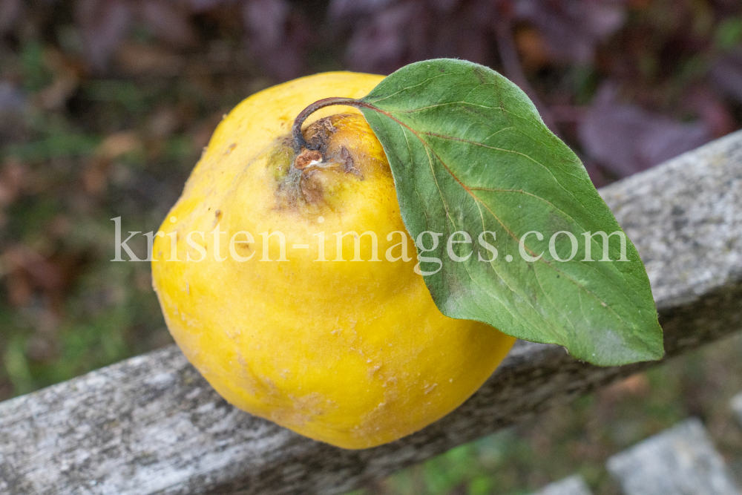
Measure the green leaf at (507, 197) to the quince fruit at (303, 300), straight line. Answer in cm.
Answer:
About 5.3 cm apart.
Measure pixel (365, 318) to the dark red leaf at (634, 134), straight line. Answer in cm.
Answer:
About 20.9 cm apart.
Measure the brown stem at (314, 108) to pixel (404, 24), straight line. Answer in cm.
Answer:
About 18.2 cm apart.
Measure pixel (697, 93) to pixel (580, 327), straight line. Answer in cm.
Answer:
About 25.3 cm apart.
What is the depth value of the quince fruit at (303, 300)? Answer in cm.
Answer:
Close to 22.3 cm.
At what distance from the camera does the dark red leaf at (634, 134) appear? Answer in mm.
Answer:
The depth is 391 mm.
